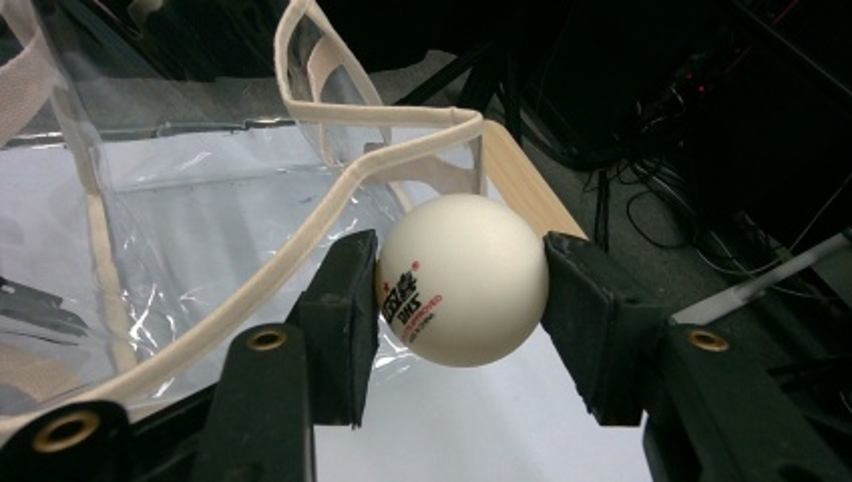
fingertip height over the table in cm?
22.3 centimeters
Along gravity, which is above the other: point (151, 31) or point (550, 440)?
point (151, 31)
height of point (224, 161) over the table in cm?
1.6 centimeters
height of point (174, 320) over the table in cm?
0.0 centimeters
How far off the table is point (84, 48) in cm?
15.4 centimeters
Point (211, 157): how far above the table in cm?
1.5 centimeters
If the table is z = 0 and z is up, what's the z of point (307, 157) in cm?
1.7 centimeters
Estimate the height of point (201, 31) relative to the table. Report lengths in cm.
14.1 centimeters
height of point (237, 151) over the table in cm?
1.6 centimeters
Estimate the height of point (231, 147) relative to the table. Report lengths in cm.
1.7 centimeters
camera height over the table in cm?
30.6 centimeters
